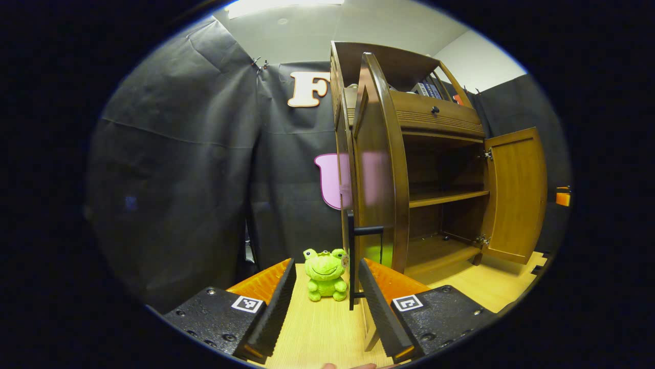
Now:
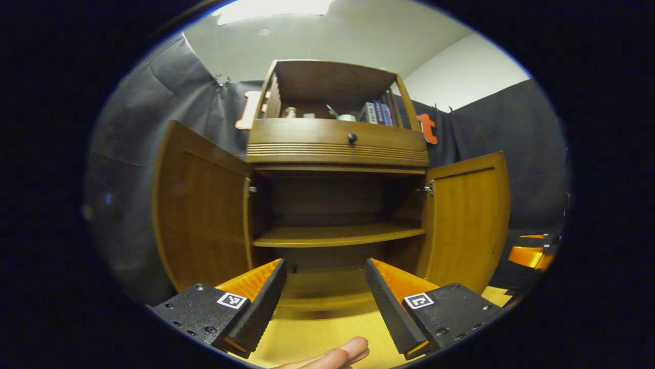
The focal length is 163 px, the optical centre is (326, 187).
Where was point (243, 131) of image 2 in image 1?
[298, 109]
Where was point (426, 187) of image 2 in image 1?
[485, 154]
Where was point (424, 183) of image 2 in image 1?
[484, 151]
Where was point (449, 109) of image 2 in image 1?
[476, 91]
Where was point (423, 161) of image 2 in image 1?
[481, 132]
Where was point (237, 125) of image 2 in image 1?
[290, 103]
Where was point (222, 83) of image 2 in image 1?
[260, 66]
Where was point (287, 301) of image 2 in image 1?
hidden
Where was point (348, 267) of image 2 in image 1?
[413, 239]
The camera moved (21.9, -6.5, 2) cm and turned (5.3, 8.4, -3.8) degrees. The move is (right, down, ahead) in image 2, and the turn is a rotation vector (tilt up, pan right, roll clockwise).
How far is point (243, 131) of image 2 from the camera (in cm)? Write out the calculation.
In image 1: (298, 109)
Lens distortion: too large to triangulate
Depth by eye: about 77.5 cm
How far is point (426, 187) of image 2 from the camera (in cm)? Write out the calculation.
In image 1: (485, 154)
Lens distortion: too large to triangulate
Depth by eye: about 45.3 cm
